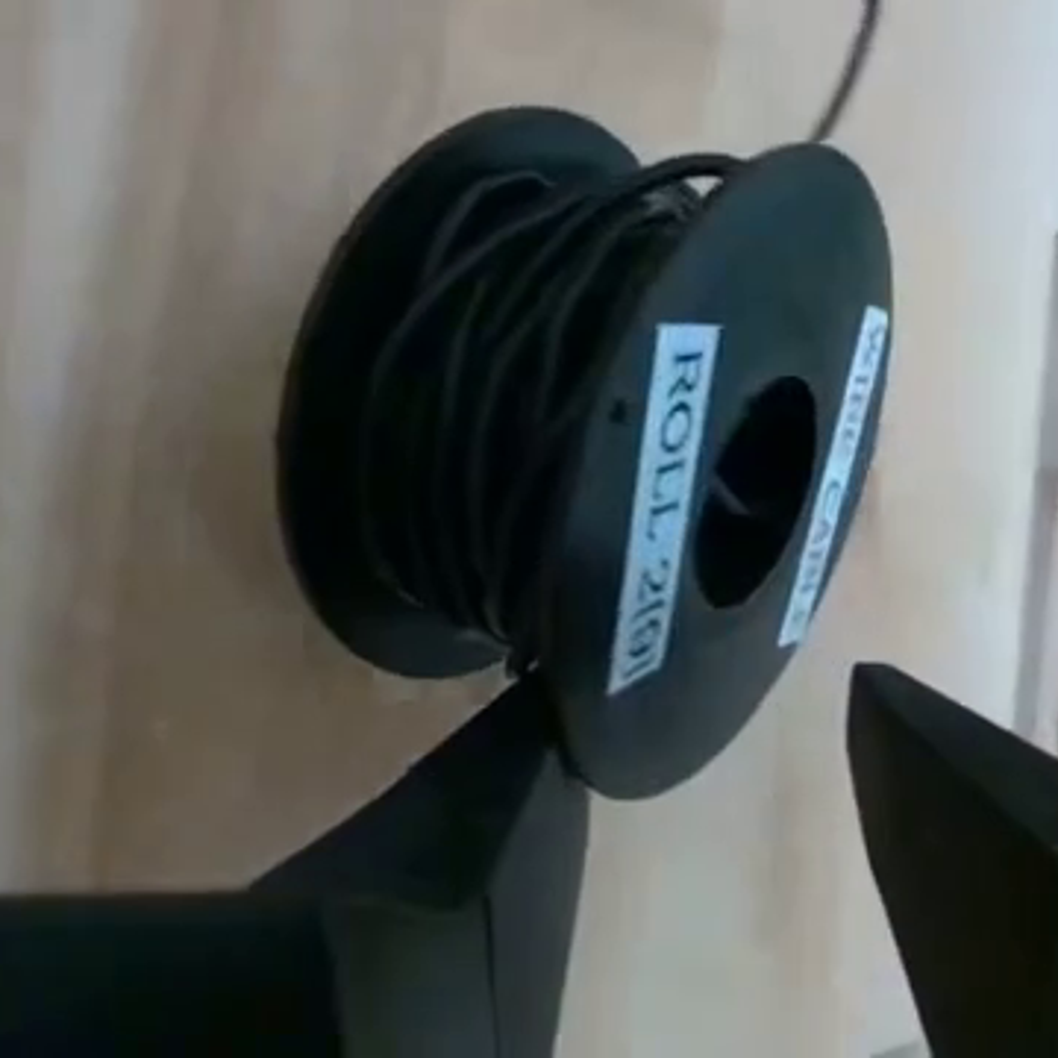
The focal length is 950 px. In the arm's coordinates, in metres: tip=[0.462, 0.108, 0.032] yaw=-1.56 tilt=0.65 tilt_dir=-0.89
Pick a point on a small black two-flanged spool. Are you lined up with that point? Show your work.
Small black two-flanged spool: at (498, 442)
Spot straight below the gripper: (728, 695)
Error right in the image ≈ -0.032 m
Error up in the image ≈ 0.026 m
Image right, in the arm's axes = (cos(yaw), sin(yaw)) = (cos(-1.56), sin(-1.56)) = (0.011, -1.000)
Image up, in the arm's axes = (-sin(yaw), cos(yaw)) = (1.000, 0.011)
Move = error right × image right + error up × image up = -0.032 × (0.011, -1.000) + 0.026 × (1.000, 0.011) = (0.026, 0.032) m
New position = tip + move = (0.462, 0.108) + (0.026, 0.032) = (0.488, 0.140) m
Length of the move = √(0.026² + 0.032²) = 0.041 m
Lined up (within 0.02 m)? 0.041 ≥ 0.02, so no
